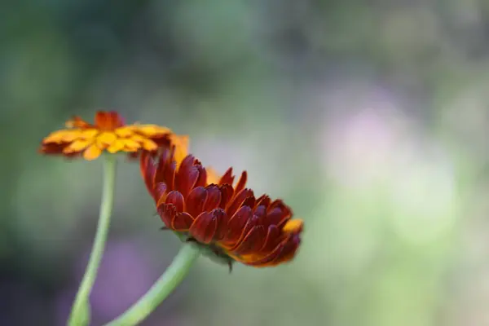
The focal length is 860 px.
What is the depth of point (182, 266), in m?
0.314
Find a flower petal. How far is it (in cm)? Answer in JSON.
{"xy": [204, 227], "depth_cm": 29.3}
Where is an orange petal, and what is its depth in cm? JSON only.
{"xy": [151, 129], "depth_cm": 31.8}
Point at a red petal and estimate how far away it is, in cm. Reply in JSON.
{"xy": [279, 253], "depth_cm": 30.6}
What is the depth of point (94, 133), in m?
0.317
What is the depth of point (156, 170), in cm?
30.8
